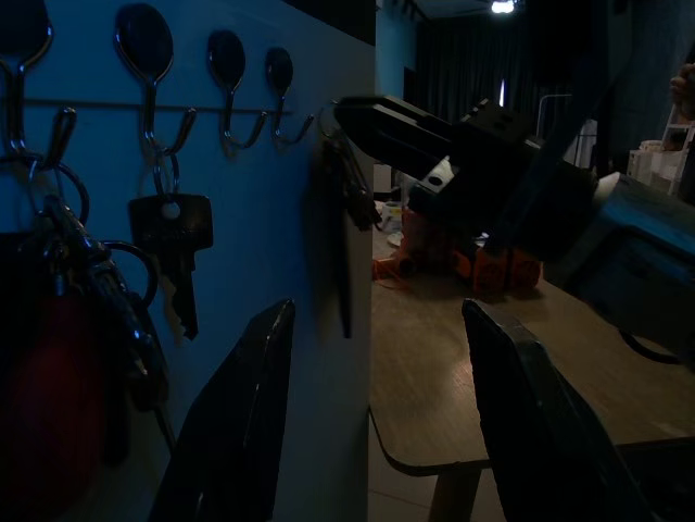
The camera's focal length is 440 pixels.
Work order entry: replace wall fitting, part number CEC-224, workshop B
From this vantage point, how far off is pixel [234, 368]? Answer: approximately 3 inches
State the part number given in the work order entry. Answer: The part number is CEC-224.
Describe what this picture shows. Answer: In a dimly lit room, keys hang from a row of hooks on an upright panel while a robotic arm with a dark gripper reaches in from the right, above a brown table.
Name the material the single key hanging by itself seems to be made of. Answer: metal, perhaps with a dark plastic head
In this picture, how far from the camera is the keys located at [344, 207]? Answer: approximately 10 inches
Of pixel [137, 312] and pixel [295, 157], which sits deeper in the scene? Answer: pixel [295, 157]
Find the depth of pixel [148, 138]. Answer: approximately 5 inches
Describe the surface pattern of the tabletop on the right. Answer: plain brown, no bold pattern
